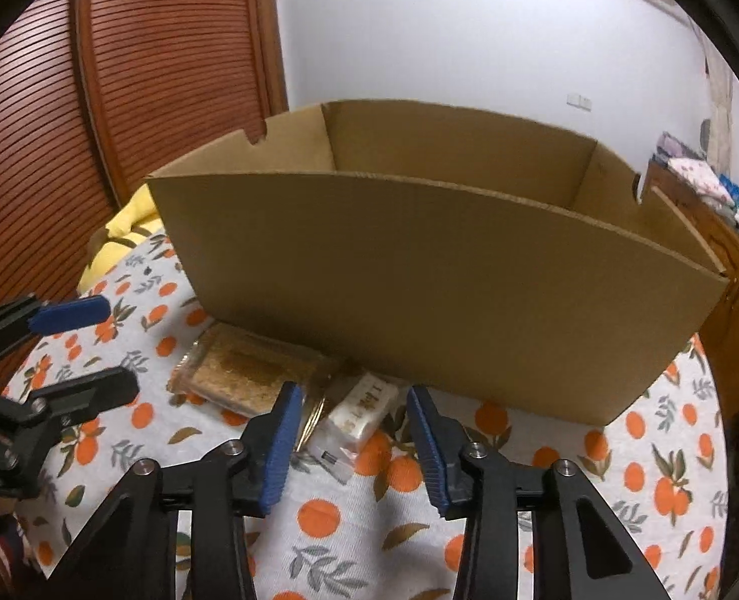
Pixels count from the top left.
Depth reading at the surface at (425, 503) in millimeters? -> ~125 millimeters.
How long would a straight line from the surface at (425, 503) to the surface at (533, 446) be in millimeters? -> ~69 millimeters.
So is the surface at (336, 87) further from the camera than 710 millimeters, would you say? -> Yes.
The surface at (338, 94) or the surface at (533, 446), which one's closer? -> The surface at (533, 446).
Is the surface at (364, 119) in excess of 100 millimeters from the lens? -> Yes.
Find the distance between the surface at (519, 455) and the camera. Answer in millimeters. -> ~139 millimeters.
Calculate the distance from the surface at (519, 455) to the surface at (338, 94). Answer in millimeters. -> ~2206 millimeters.
